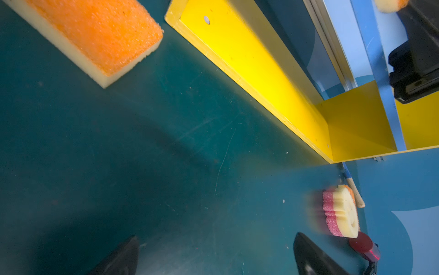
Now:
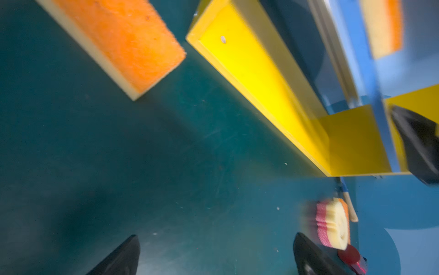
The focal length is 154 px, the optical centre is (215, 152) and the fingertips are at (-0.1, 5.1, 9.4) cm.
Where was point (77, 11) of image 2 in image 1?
out of view
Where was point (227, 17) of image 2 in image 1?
out of view
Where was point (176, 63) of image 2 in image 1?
[152, 42]
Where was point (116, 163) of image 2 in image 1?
[87, 163]
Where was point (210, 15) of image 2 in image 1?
out of view
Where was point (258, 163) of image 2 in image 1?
[257, 154]
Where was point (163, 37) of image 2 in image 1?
[134, 12]
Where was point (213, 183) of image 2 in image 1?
[209, 179]
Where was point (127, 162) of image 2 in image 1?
[101, 161]
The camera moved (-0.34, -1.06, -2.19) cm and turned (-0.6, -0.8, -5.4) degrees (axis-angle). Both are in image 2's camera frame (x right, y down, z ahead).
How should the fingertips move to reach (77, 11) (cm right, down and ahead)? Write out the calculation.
Same point in image 1: out of view, so can't triangulate
Depth: about 10.4 cm
Right of the camera: about -9.3 cm
Down from the camera: about -8.9 cm
Offset = (right, down, depth) - fingertips = (-9.3, -8.9, 10.4) - (-0.1, 5.1, 9.4) = (-9.2, -14.0, 1.0) cm
Is that point where the fingertips would close? no
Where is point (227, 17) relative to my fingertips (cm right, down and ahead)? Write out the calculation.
Same point in image 1: out of view, so can't triangulate
Depth: about 22.1 cm
Right of the camera: about 1.7 cm
Down from the camera: about -18.2 cm
Offset = (right, down, depth) - fingertips = (1.7, -18.2, 22.1) - (-0.1, 5.1, 9.4) = (1.8, -23.3, 12.7) cm
Is that point where the fingertips would close? no
